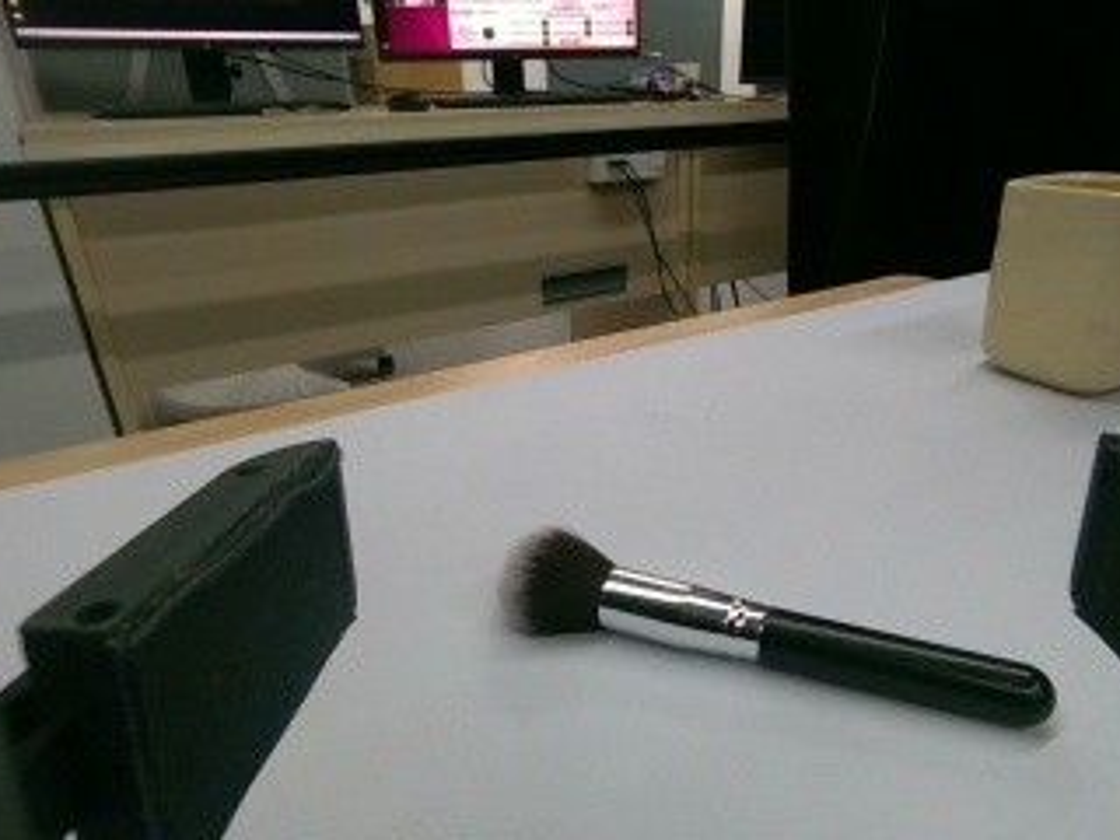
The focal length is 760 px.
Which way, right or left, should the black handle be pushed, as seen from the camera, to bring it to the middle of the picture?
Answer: left
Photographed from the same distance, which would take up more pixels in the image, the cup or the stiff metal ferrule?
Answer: the cup
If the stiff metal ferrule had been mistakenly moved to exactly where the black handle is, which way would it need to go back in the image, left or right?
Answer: left
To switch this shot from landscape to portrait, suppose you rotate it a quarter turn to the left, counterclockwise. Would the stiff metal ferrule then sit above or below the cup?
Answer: below
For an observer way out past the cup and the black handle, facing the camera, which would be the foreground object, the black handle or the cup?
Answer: the cup
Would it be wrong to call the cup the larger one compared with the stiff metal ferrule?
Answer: no
